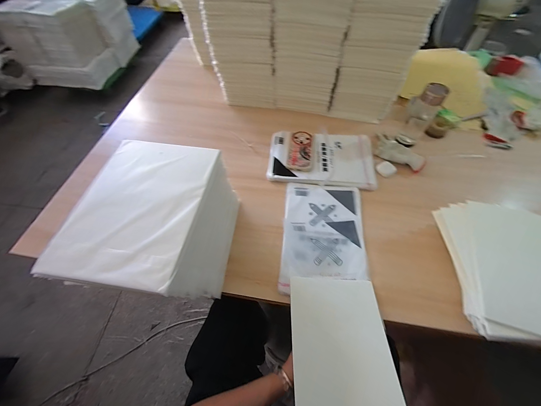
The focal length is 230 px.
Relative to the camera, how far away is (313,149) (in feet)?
2.461

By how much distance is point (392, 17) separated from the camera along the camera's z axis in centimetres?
57.0

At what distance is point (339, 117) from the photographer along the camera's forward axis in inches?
34.50

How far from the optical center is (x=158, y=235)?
12.97 inches

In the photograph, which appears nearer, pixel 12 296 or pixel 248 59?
pixel 248 59

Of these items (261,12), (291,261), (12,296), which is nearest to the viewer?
(291,261)

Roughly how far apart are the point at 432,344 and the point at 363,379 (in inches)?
30.17

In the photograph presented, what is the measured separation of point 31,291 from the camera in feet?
3.939

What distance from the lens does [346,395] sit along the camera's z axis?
0.388 m

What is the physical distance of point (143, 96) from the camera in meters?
0.968

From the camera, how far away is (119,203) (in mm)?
357

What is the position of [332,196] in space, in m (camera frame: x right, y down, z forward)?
(0.181, -0.020, 0.672)

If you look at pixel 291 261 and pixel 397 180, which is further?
pixel 397 180

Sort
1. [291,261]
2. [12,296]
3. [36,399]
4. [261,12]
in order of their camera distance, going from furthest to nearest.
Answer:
[12,296] > [36,399] > [261,12] > [291,261]

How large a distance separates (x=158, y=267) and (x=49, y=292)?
1.446 m

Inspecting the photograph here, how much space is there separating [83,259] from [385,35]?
0.820 meters

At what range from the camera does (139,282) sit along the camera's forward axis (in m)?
0.286

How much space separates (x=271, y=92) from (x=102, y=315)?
1.373 metres

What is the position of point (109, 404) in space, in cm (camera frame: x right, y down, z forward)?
(-68.3, 85.8, 98.0)

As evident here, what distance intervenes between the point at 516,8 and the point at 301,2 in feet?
3.300

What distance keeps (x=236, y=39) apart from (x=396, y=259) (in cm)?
77.7

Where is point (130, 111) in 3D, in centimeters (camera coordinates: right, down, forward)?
(-56.1, -36.6, 92.6)

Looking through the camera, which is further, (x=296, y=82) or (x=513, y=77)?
(x=513, y=77)
